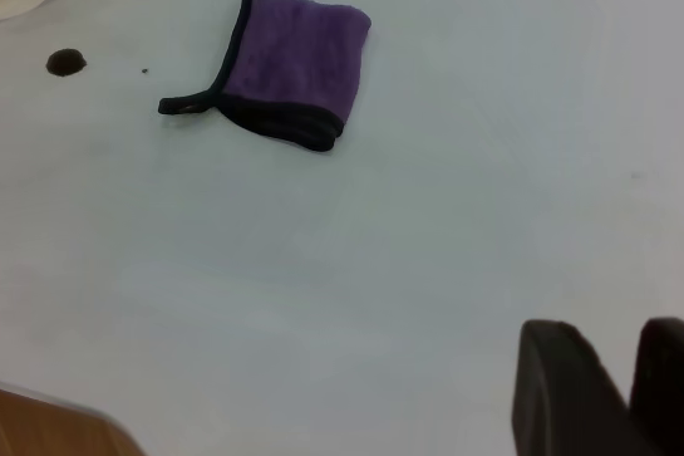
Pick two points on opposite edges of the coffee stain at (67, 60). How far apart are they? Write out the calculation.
Real span ≈ 2.9 cm
Endpoints: (47, 71), (82, 54)
Span in the image = sqrt((82 - 47)^2 + (71 - 54)^2) = 39 px
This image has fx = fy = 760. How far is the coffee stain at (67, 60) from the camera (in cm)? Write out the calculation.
Depth = focal length * real span / span in the image = 760 * 2.9 / 39 = 56.5 cm
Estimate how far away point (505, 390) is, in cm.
46.9
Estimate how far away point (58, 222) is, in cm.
50.6
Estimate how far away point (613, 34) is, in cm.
63.4
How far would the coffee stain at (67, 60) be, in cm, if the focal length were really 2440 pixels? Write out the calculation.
Depth = focal length * real span / span in the image = 2440 * 2.9 / 39 = 181.4 cm
